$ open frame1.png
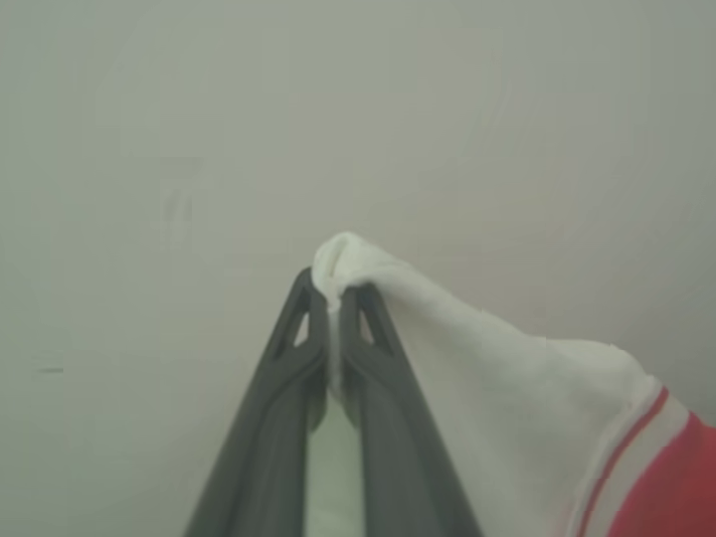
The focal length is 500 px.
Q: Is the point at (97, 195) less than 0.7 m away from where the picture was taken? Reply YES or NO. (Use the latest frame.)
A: YES
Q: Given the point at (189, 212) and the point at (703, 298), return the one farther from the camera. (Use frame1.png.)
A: point at (703, 298)
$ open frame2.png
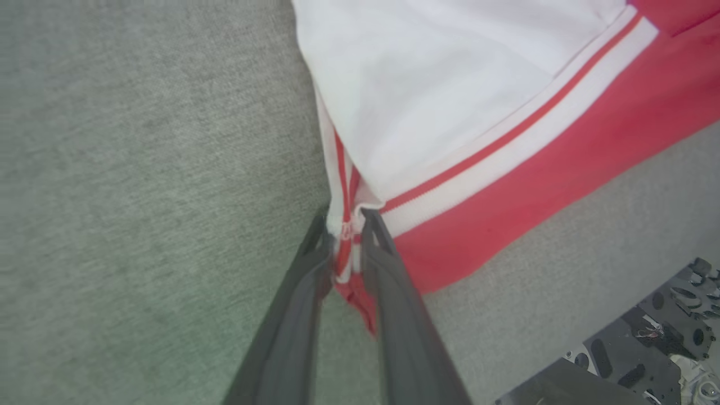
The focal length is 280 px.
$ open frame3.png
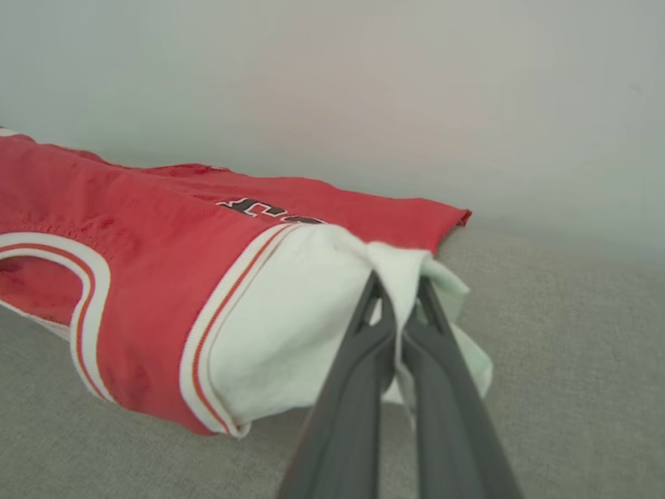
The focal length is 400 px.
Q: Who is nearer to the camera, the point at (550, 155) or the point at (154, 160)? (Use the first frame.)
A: point at (154, 160)
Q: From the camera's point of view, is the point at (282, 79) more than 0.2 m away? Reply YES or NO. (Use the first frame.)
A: YES
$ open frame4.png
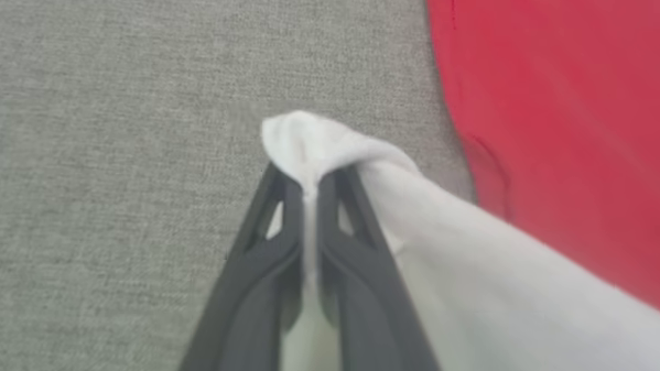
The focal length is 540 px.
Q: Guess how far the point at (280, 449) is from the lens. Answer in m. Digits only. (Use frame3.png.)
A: 0.218
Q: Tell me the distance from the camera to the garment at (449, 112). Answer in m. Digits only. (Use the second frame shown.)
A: 0.108
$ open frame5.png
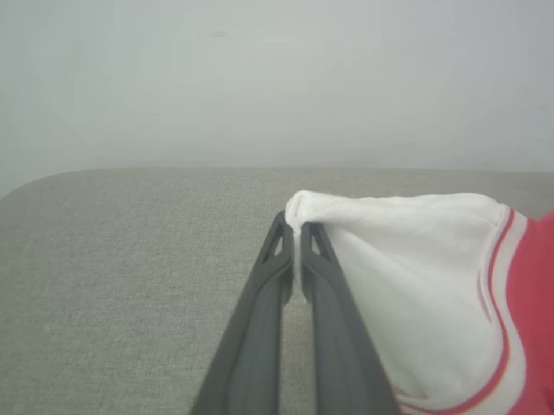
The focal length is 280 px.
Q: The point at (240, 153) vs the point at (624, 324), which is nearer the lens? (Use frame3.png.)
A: point at (624, 324)
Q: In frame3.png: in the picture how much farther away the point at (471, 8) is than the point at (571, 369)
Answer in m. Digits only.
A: 0.126
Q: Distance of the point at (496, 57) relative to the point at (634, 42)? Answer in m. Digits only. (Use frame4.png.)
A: 0.069
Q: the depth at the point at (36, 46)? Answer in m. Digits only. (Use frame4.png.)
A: 0.178
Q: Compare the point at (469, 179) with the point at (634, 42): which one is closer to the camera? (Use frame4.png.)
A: point at (469, 179)
